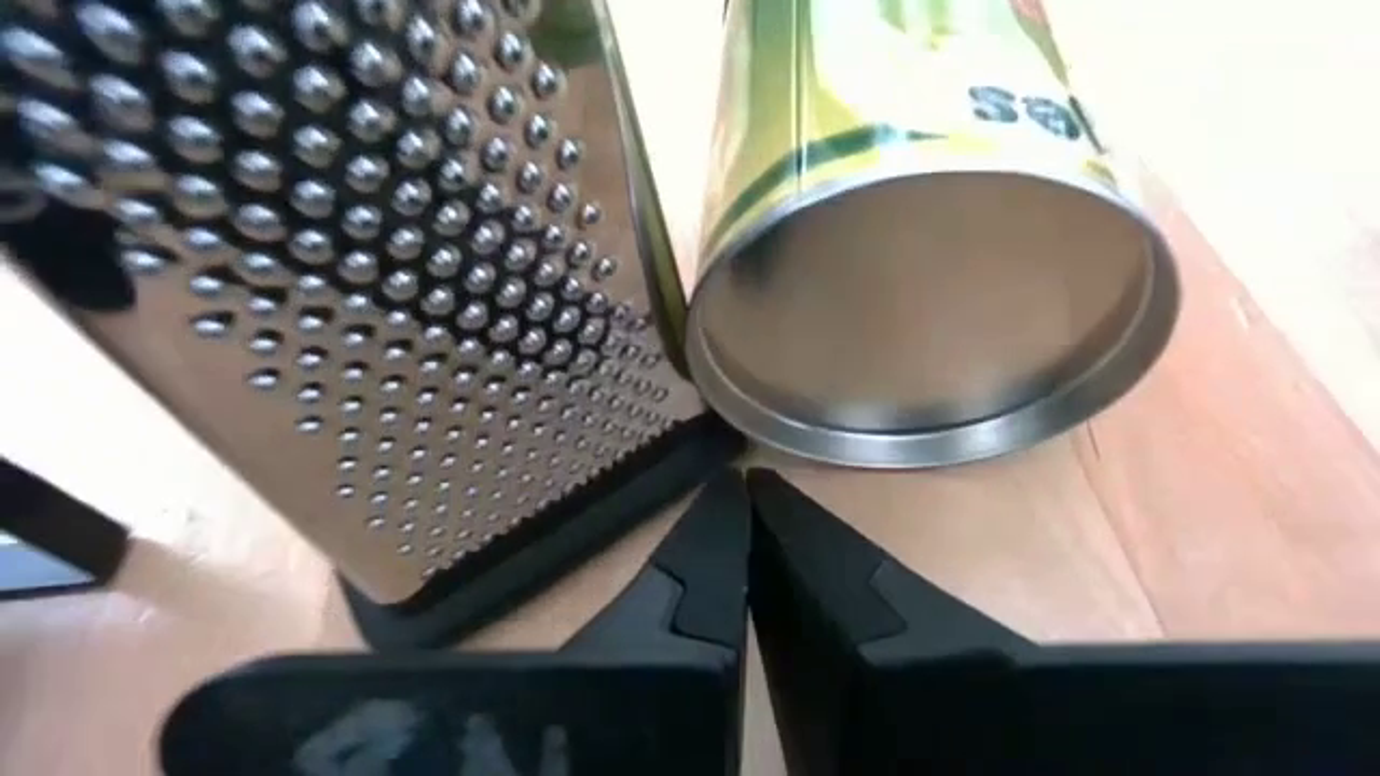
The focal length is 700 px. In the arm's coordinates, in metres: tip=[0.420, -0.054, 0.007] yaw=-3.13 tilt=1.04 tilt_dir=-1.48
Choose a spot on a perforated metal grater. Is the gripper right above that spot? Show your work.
Perforated metal grater: pixel (346, 281)
Where the gripper would land: (764, 557)
Error right in the image: about -0.040 m
Error up in the image: about -0.001 m
Image right, in the arm's axes = (cos(yaw), sin(yaw)) = (cos(-3.13), sin(-3.13)) = (-1.000, -0.012)
Image up, in the arm's axes = (-sin(yaw), cos(yaw)) = (0.012, -1.000)
Move = error right * image right + error up * image up = -0.040 * (-1.000, -0.012) + (-0.001) * (0.012, -1.000) = (0.040, 0.001) m
Target = tip + move = (0.420, -0.054) + (0.040, 0.001) = (0.460, -0.053) m
Length of the move = sqrt(0.040^2 + 0.001^2) = 0.040 m
Lined up (within 0.02 m)? 0.040 >= 0.02, so no
